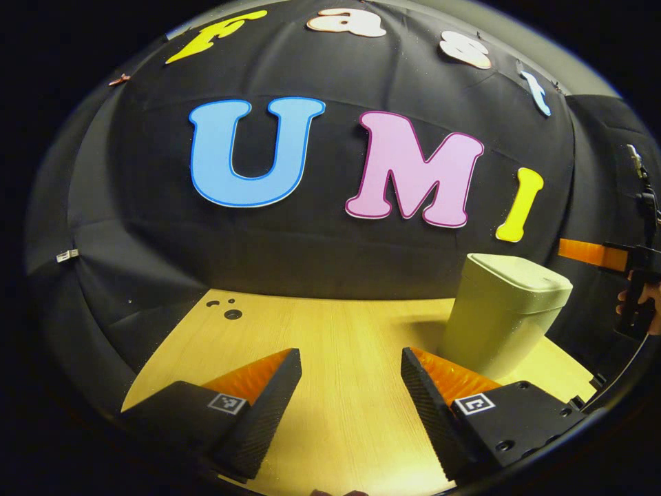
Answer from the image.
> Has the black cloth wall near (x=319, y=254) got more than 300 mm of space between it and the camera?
yes
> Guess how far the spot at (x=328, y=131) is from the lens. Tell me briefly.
Roughly 435 mm.
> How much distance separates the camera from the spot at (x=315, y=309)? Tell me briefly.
It's 638 mm away.
